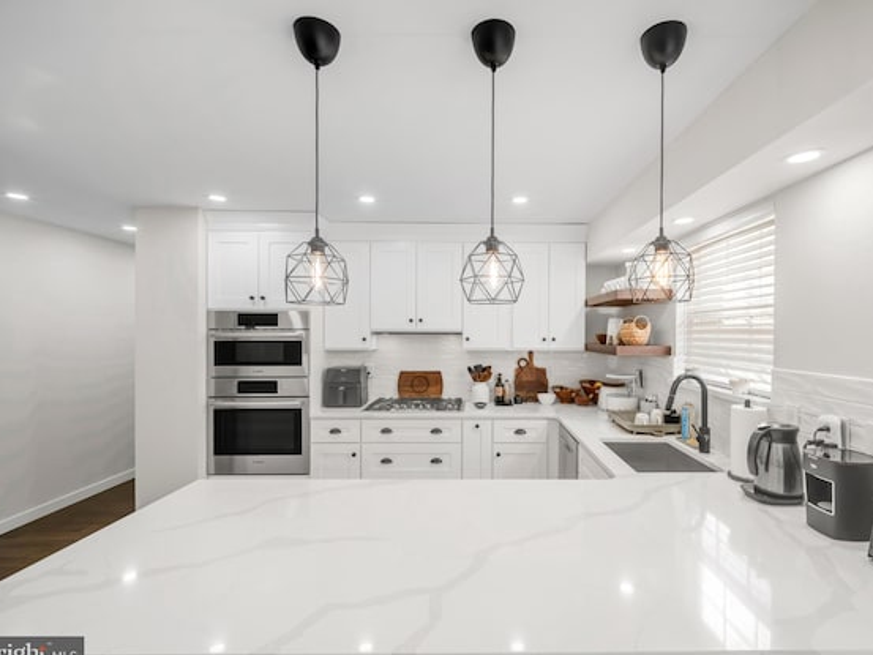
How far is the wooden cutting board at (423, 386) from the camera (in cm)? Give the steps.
Edge pixels: (397, 384), (443, 384)
Physical span: about 41.4 cm
Span in pixels = 443 - 397 = 46 px
Focal length: about 440 px
Distance = focal length * physical span / span in pixels = 440 * 41.4 / 46 = 396.0 cm
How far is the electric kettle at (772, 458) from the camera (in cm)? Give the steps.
Edge pixels: (772, 422), (772, 504)
Physical span: about 26.9 cm
Span in pixels = 504 - 422 = 82 px
Distance = focal length * physical span / span in pixels = 440 * 26.9 / 82 = 144.3 cm
